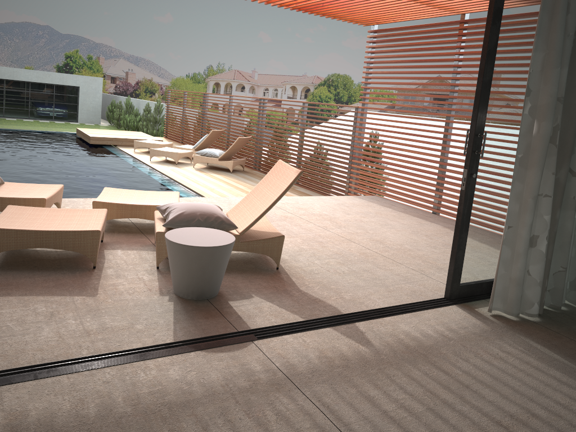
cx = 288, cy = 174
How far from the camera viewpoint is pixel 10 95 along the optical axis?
27.5 meters

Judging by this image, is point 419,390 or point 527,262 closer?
point 419,390

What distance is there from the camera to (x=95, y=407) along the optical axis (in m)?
2.06

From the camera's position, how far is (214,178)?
1022 cm

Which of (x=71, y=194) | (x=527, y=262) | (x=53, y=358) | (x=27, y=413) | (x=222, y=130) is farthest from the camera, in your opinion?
(x=222, y=130)

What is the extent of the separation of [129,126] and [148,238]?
21549 millimetres

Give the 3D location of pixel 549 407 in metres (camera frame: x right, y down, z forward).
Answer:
(1.27, 1.13, 2.41)

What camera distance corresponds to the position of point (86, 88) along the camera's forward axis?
29.3 meters

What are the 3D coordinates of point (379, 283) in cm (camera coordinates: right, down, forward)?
(74, 88, 400)

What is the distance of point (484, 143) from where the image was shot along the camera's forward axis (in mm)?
3517

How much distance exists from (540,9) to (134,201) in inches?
147

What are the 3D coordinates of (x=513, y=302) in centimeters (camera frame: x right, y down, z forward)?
(158, 90, 348)

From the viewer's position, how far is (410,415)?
223 cm

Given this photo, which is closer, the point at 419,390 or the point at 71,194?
the point at 419,390

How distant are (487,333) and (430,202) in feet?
13.6

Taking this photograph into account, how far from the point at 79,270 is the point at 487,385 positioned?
2776 mm

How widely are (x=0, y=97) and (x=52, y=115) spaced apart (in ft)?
9.01

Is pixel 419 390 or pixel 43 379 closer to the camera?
pixel 43 379

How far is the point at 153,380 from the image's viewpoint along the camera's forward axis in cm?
230

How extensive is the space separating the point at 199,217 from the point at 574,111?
2822 millimetres

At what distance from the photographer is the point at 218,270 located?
10.8 feet

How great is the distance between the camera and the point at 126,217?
460 cm

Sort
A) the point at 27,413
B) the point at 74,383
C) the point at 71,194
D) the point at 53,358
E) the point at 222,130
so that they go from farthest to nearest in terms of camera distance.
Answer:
the point at 222,130, the point at 71,194, the point at 53,358, the point at 74,383, the point at 27,413
